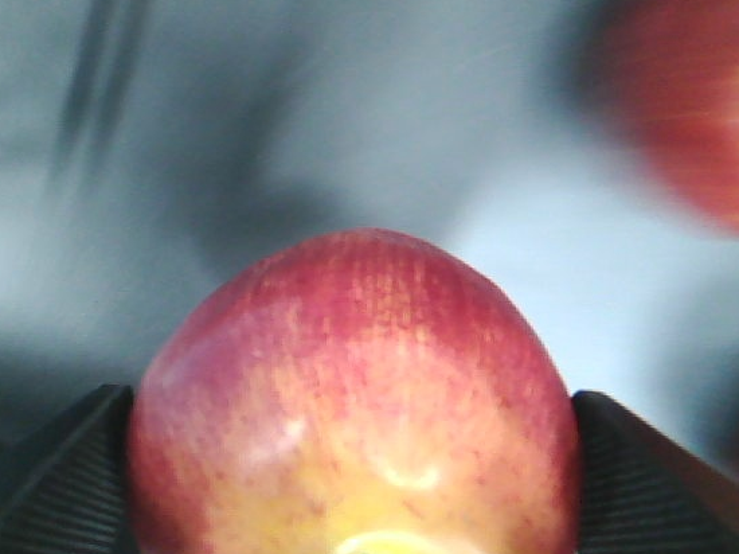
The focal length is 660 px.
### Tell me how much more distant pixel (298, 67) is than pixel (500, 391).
4.2 inches.

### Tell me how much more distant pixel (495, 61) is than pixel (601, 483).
3.9 inches.

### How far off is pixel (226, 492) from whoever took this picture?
3.6 inches.

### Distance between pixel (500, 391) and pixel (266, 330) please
1.4 inches.

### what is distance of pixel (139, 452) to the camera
4.0 inches.

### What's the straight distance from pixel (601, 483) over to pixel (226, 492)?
2.4 inches.

